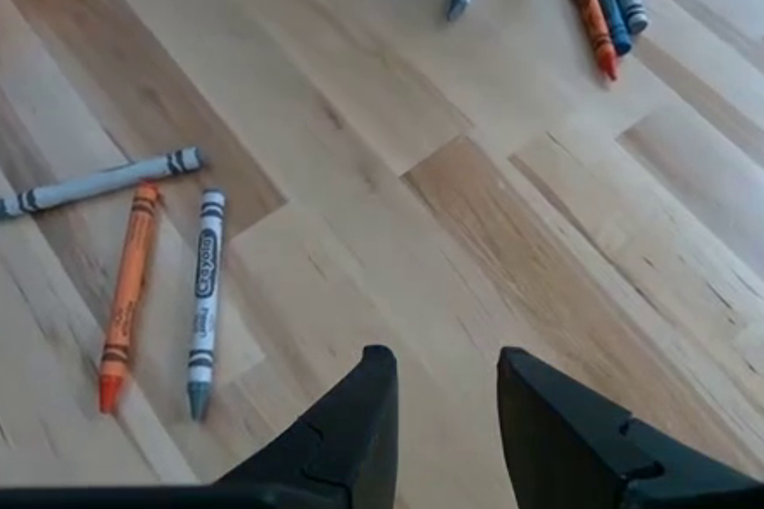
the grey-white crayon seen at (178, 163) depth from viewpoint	9 inches
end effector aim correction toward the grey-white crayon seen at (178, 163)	left by 4 inches; up by 1 inch
